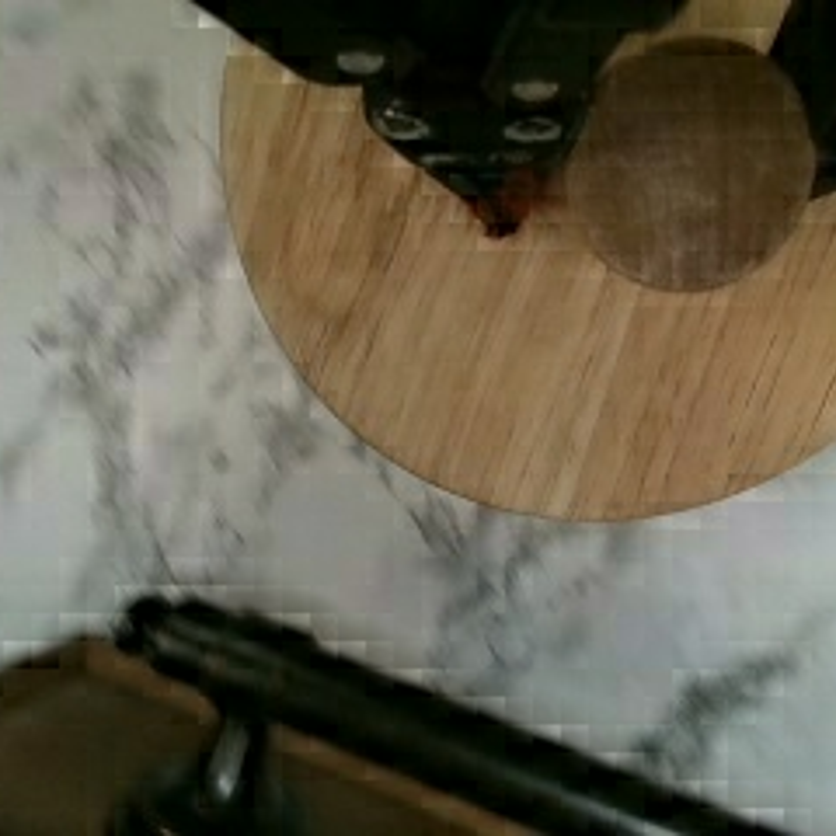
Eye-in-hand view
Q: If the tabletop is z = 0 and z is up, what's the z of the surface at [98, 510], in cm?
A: 0.0
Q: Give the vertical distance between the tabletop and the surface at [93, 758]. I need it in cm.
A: 8.0
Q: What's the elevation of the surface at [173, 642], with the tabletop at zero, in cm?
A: 8.9
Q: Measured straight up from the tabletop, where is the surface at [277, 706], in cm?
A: 8.6
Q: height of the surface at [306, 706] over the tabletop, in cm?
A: 8.6
